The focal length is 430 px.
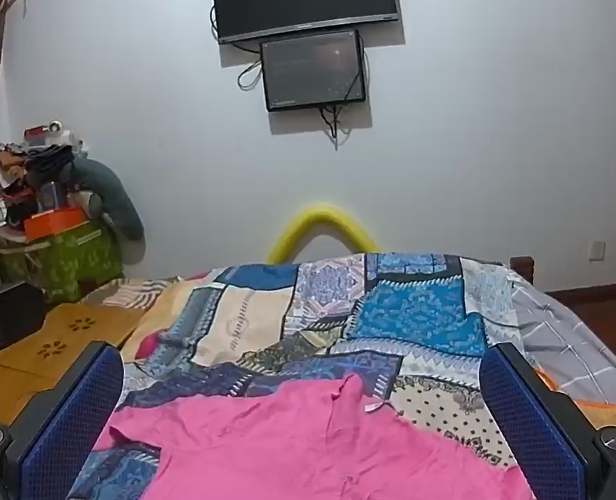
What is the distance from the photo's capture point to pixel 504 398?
0.106 m

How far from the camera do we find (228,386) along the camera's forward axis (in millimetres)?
593

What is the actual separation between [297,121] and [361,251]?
0.606 meters

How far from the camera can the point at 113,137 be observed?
1.832 metres

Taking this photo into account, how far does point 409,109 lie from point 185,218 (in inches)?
43.11

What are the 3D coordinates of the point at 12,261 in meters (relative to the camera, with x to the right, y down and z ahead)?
(-1.312, 0.065, 1.565)

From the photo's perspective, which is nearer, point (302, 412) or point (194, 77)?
point (302, 412)

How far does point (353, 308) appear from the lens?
2.759 ft

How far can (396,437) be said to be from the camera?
44.5cm

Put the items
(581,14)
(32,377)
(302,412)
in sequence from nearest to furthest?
(302,412) < (32,377) < (581,14)

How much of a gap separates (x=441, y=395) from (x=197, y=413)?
1.070 ft

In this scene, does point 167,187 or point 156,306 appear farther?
point 167,187

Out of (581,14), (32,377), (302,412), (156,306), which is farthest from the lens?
(581,14)

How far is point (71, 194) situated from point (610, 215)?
2.454 m

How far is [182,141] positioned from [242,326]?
1.178 meters

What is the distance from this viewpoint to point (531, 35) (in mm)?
1424

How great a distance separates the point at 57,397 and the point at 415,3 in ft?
5.856

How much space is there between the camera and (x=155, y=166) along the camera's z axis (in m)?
1.841

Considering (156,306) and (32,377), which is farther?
(156,306)

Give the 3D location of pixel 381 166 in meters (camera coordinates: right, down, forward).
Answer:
(0.299, -0.340, 1.695)

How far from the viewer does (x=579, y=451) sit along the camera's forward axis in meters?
0.070

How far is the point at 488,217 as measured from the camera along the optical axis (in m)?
1.692

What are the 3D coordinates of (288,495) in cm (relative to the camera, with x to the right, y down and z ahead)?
(-1.6, 21.6, 32.9)
